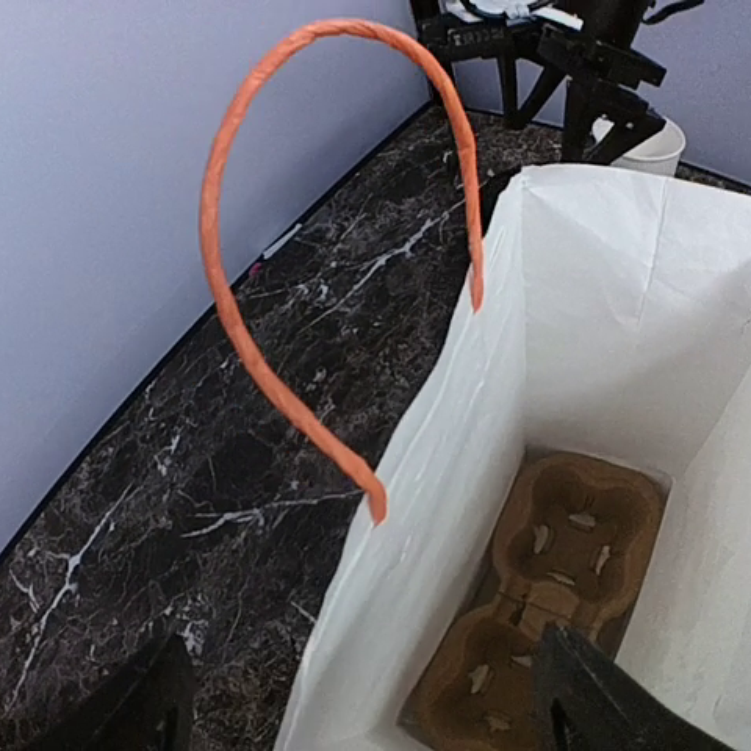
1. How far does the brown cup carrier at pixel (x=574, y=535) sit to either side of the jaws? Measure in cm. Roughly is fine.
right 15 cm
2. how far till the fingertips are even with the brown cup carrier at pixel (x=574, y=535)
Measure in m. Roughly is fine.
0.20 m
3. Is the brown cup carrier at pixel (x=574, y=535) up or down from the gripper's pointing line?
down
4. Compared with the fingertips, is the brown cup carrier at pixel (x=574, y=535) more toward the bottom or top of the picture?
top
